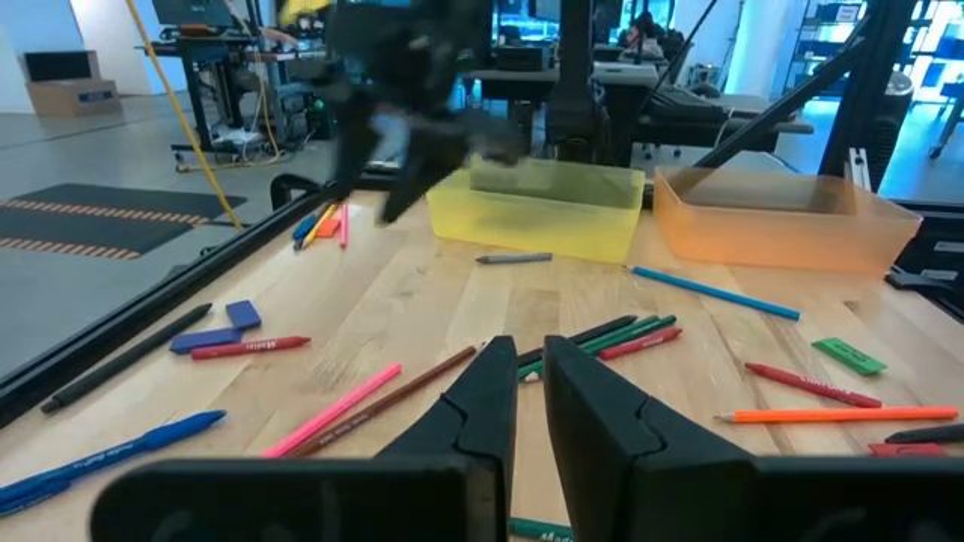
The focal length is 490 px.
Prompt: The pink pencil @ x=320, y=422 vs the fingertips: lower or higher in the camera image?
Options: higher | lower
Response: lower

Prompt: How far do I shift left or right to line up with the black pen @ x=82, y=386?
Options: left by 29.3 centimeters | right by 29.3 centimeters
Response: left by 29.3 centimeters

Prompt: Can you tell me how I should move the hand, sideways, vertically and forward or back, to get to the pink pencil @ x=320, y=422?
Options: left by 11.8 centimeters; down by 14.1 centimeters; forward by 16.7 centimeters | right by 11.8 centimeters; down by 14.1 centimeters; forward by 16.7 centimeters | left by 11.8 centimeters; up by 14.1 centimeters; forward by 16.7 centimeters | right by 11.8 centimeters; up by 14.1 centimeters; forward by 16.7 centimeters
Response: left by 11.8 centimeters; down by 14.1 centimeters; forward by 16.7 centimeters

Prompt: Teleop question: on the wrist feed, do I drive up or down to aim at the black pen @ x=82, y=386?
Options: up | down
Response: down

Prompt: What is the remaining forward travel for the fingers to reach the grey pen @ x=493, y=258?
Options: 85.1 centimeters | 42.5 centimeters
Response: 42.5 centimeters

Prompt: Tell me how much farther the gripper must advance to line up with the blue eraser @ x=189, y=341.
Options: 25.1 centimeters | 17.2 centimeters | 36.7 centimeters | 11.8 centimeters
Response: 25.1 centimeters

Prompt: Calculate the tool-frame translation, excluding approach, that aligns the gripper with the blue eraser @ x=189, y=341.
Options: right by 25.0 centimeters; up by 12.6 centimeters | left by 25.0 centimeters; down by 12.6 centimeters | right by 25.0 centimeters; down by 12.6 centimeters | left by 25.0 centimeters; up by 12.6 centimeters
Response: left by 25.0 centimeters; down by 12.6 centimeters

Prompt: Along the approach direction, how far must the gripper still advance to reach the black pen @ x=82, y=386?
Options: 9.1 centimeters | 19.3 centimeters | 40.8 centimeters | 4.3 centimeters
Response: 19.3 centimeters

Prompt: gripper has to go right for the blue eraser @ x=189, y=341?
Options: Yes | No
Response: No

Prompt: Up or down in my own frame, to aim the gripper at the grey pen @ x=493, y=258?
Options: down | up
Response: down

